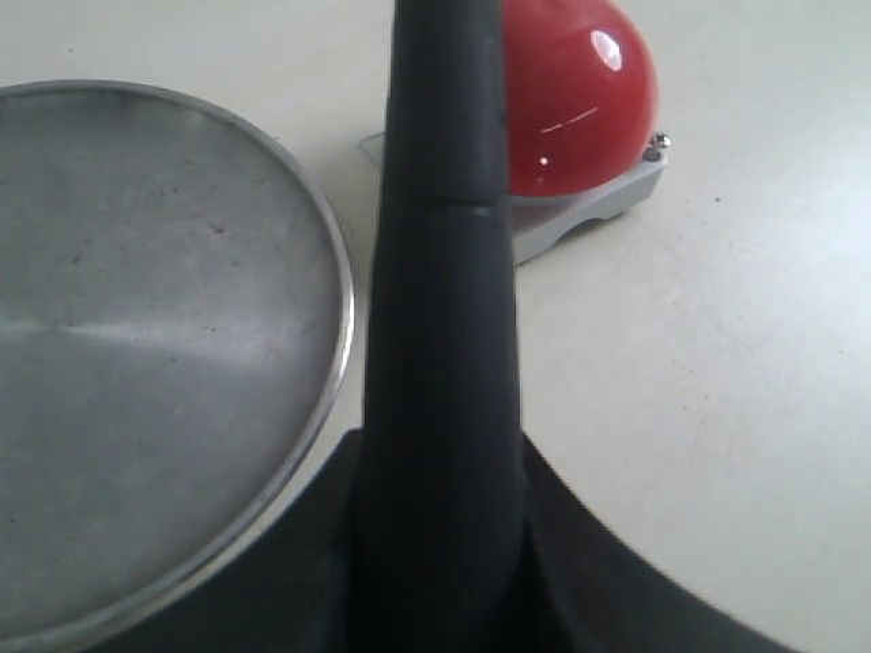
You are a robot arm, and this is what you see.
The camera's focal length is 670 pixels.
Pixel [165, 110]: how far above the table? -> 1.5 centimetres
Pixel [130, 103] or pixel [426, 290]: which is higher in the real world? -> pixel [426, 290]
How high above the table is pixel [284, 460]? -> 1.5 centimetres
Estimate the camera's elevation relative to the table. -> 21.9 centimetres
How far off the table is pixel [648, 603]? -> 14.9 centimetres
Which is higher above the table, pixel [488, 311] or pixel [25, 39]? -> pixel [488, 311]
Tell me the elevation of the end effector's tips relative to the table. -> 9.9 centimetres
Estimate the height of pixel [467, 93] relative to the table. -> 15.6 centimetres
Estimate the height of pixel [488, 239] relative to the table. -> 15.1 centimetres
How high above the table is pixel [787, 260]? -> 0.0 centimetres
